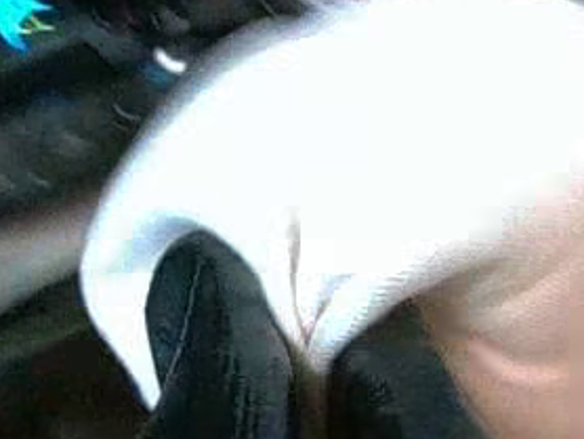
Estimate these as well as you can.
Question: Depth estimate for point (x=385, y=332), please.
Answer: 78 millimetres

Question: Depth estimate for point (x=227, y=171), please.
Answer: 91 millimetres

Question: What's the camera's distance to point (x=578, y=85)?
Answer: 94 millimetres

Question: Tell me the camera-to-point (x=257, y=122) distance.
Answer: 91 millimetres

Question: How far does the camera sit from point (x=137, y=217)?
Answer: 101 millimetres

